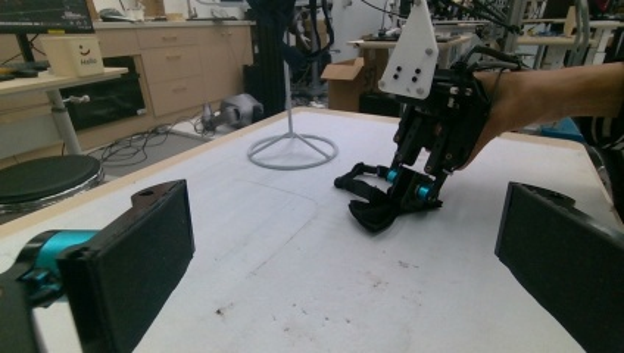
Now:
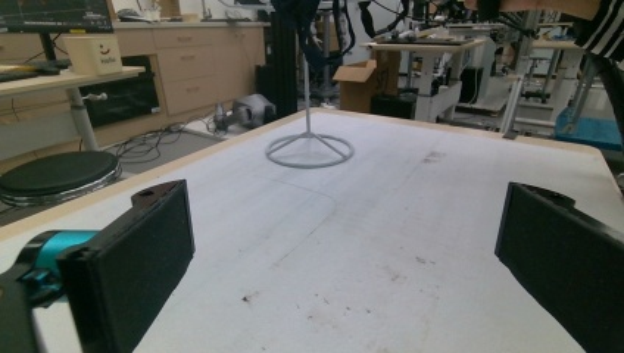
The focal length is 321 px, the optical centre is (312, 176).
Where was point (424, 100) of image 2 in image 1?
hidden
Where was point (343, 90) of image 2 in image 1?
[331, 88]
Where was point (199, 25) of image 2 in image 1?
[184, 25]
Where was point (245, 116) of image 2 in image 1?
[233, 117]
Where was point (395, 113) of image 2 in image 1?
[383, 112]
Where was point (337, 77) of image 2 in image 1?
[325, 75]
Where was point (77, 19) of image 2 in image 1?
[55, 19]
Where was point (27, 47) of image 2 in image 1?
[3, 49]
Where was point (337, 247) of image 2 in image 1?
[318, 253]
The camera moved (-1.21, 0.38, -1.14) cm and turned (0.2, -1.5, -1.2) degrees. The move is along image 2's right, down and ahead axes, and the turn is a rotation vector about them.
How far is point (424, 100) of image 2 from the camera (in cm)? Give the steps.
Match in image 1: hidden, so can't triangulate
Depth by eye ~ 210.5 cm
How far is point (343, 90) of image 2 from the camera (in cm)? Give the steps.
Match in image 1: (331, 88)
Lens distortion: small
Without the rotation = (331, 88) rotated by (-0.2, 1.5, 1.2) degrees = (341, 90)
Shift in x = 341 - 343 = -2 px, too small to triangulate
Depth by eye ~ 228.1 cm
